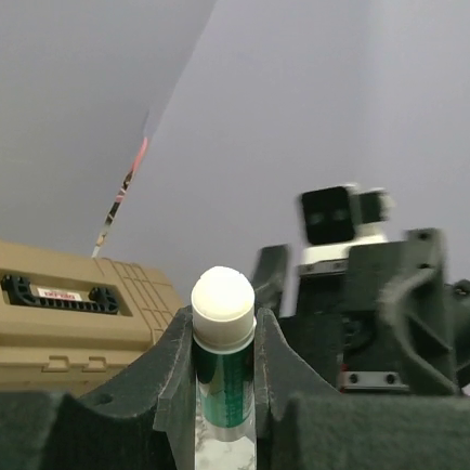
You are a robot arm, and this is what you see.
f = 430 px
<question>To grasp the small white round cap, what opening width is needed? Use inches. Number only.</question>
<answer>0.7</answer>
